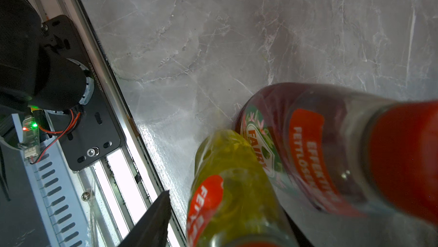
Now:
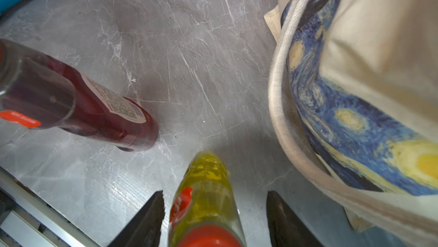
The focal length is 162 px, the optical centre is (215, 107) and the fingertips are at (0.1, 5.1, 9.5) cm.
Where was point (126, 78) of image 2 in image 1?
[266, 79]
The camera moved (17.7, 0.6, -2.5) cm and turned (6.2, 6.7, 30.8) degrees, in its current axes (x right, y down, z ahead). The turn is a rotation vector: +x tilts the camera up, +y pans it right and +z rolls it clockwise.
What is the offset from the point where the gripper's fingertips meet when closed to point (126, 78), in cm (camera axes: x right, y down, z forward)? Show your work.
In image 1: (266, 79)
Lens distortion: small
With the camera's turn undone = (266, 79) rotated by (-6.2, -6.7, -30.8) degrees = (230, 80)
Parallax in x = 230 − 126 = 104 px
Pixels from centre = 230 − 215 = 15 px
Depth = (focal length × move right − pixels from centre × move ahead) / parallax = (162 × 17.7 − 15 × (-2.5)) / 104 = (2867.4 − (-37.5)) / 104 = 2904.9 / 104 = 27.9 cm
Right of the camera ≈ -15.3 cm
Down from the camera ≈ -4.7 cm
From the fingertips = (right, down, depth) − fingertips = (-15.3, -4.7, 27.9) − (0.1, 5.1, 9.5) = (-15.4, -9.8, 18.4) cm
Between the fingers? no
